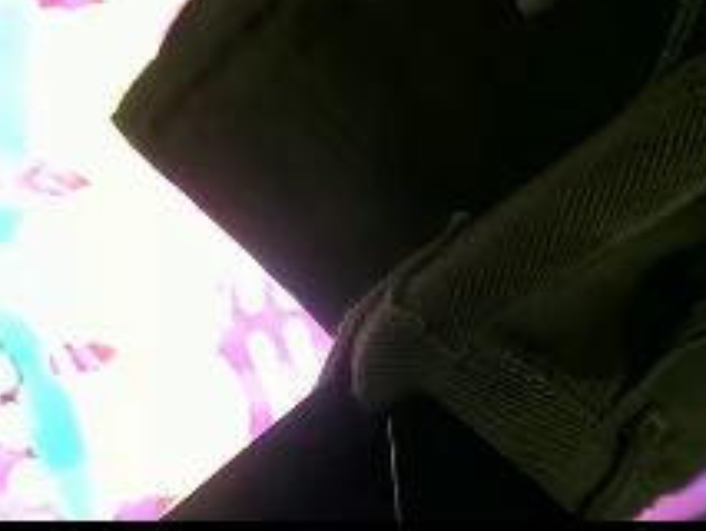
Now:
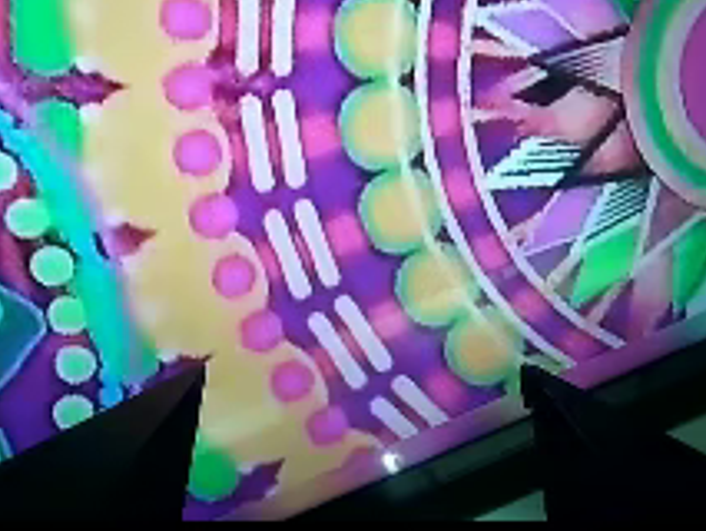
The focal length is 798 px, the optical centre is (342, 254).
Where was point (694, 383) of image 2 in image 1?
out of view
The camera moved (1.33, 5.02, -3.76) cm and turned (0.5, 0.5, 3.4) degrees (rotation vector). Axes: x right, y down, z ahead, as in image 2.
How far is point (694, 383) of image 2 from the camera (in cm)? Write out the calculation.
In image 1: out of view, so can't triangulate
Depth by eye ≈ 35.4 cm
